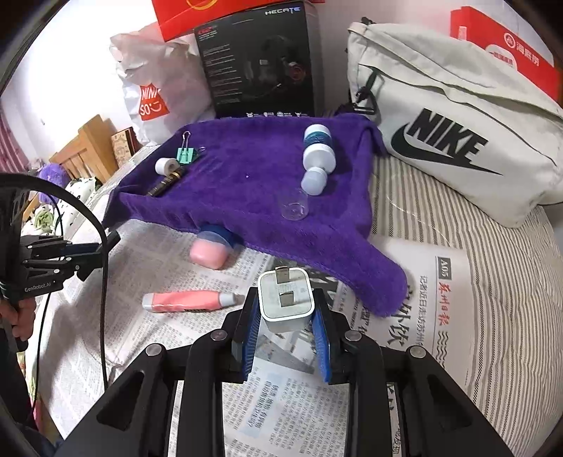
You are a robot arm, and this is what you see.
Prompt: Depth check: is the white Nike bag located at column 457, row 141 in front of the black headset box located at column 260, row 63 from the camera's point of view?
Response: yes

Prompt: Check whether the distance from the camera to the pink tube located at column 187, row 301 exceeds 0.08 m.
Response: yes

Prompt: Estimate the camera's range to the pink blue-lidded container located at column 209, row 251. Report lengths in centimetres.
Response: about 17.3 cm

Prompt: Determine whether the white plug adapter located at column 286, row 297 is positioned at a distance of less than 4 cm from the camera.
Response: no

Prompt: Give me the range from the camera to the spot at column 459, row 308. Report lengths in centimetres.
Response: about 12.1 cm

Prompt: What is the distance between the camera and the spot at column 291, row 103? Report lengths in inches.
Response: about 12.9 in

